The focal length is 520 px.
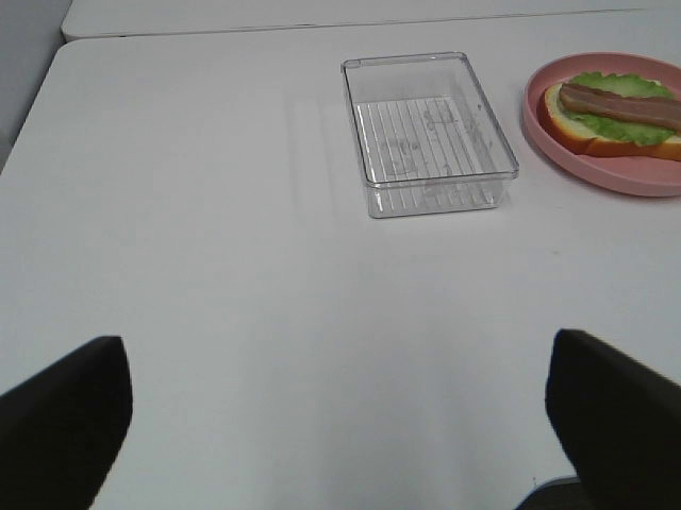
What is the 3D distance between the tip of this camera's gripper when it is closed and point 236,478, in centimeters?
25.6

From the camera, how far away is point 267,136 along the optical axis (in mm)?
551

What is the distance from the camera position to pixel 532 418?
360 millimetres

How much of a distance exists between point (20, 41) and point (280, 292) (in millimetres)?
433

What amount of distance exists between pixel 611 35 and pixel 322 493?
64.6cm

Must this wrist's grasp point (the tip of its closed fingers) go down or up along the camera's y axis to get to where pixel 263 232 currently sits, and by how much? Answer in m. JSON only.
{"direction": "up", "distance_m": 0.031}

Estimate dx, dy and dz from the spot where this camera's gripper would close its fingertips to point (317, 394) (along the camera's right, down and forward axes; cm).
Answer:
(-1.5, 8.3, 25.0)

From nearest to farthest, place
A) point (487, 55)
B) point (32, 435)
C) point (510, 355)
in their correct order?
point (32, 435)
point (510, 355)
point (487, 55)

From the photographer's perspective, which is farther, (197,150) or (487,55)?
(487,55)

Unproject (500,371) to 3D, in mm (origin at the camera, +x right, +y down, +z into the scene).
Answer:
(117, 101, 382)

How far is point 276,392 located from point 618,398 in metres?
0.30

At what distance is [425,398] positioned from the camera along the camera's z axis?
14.49 inches

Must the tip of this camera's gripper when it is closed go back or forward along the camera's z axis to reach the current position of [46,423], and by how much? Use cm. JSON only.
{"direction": "back", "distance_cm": 3.2}

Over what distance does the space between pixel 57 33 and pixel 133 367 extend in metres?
0.51

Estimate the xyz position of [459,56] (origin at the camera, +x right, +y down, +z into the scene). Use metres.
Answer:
(0.126, -0.183, 0.551)

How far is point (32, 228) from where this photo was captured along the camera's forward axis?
46.9cm

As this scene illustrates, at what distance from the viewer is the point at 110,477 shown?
0.34 m

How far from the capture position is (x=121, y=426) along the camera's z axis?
0.12m

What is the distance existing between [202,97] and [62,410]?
545mm

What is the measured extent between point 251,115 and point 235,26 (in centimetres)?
18.9

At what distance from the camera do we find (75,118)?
570 mm

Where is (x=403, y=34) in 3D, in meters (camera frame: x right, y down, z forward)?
(0.084, -0.255, 0.681)

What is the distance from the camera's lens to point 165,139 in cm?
54.7

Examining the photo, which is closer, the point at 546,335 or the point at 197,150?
the point at 546,335

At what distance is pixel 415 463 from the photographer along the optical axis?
34.1 cm

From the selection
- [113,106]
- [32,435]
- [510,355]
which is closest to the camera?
[32,435]
